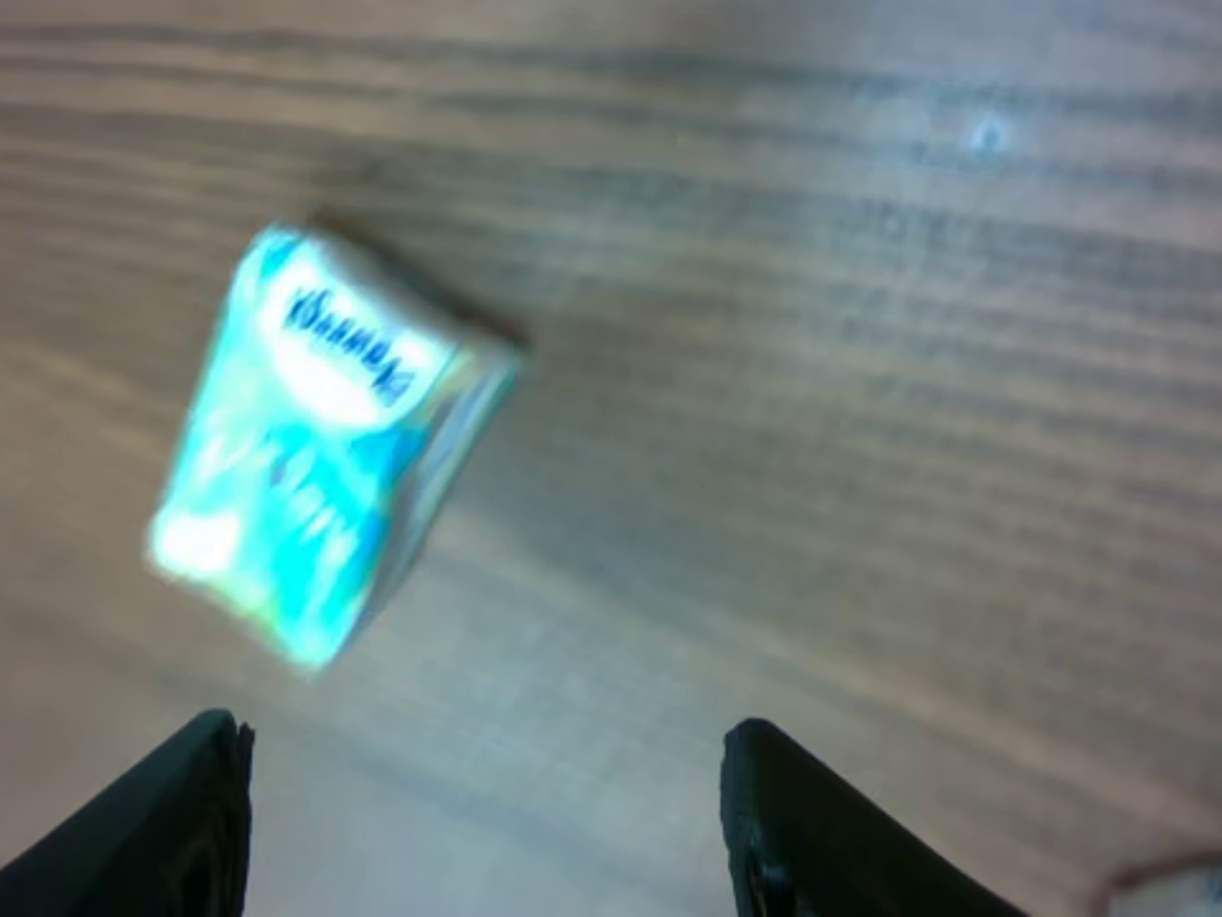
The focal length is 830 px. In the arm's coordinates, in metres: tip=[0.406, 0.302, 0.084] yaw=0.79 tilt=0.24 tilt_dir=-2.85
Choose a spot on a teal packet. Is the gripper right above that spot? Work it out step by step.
Teal packet: at (352, 385)
Where the gripper would land: (597, 494)
Error right in the image ≈ -0.041 m
Error up in the image ≈ 0.028 m
Image right, in the arm's axes = (cos(yaw), sin(yaw)) = (cos(0.79), sin(0.79)) = (0.704, 0.710)
Image up, in the arm's axes = (-sin(yaw), cos(yaw)) = (-0.710, 0.704)
Move = error right × image right + error up × image up = -0.041 × (0.704, 0.710) + 0.028 × (-0.710, 0.704) = (-0.049, -0.009) m
New position = tip + move = (0.406, 0.302) + (-0.049, -0.009) = (0.357, 0.293) m
Length of the move = √((-0.049)² + (-0.009)²) = 0.050 m
Lined up (within 0.02 m)? 0.050 ≥ 0.02, so no
